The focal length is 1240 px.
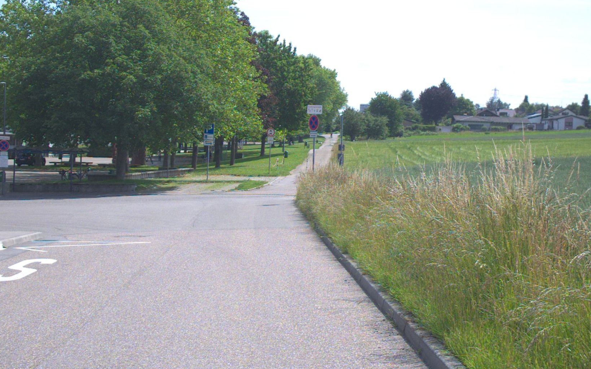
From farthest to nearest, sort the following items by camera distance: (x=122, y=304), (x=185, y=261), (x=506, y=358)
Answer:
(x=185, y=261)
(x=122, y=304)
(x=506, y=358)

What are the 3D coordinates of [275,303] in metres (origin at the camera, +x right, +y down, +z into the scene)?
(-0.22, 1.31, 13.68)

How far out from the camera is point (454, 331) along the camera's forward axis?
32.0 ft

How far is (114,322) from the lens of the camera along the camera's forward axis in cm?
1194

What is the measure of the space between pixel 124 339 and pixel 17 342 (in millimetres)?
911

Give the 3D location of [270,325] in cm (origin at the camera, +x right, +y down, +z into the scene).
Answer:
(-25, 134, 1185)

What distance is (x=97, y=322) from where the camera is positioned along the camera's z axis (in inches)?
470

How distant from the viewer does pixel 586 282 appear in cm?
738

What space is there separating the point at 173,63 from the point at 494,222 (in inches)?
2207

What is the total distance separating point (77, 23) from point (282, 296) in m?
57.9

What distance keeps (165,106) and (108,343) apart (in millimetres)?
55072

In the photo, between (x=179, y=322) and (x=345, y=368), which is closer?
(x=345, y=368)

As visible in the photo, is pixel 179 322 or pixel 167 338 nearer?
pixel 167 338

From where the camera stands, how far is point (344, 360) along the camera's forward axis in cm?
974

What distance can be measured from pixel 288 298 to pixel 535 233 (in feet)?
19.3

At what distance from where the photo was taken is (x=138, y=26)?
69650 millimetres

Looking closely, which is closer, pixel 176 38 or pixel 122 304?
pixel 122 304

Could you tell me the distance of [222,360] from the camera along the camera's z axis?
381 inches

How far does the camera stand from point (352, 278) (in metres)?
16.8

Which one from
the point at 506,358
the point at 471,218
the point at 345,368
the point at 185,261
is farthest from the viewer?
the point at 185,261

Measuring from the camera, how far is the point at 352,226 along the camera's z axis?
21152mm

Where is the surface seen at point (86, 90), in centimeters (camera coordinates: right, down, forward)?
(-1106, -495, 6541)

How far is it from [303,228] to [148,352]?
19.7 metres
